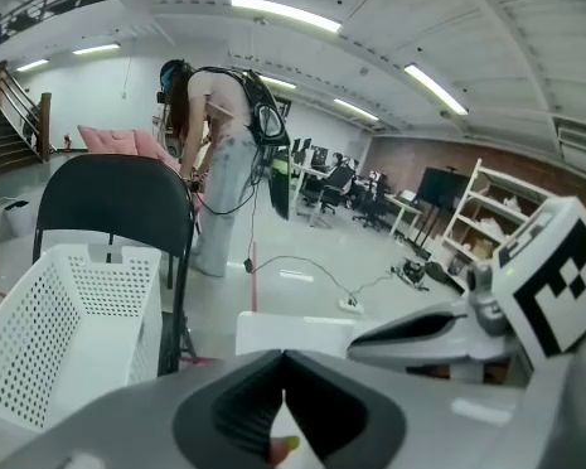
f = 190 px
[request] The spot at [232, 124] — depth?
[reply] 0.86 m.
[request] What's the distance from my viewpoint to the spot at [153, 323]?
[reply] 0.27 m.
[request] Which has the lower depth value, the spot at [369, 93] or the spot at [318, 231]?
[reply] The spot at [318, 231].
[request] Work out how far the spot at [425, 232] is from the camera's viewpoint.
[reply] 3.58 m.
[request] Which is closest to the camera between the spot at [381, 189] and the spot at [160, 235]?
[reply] The spot at [160, 235].
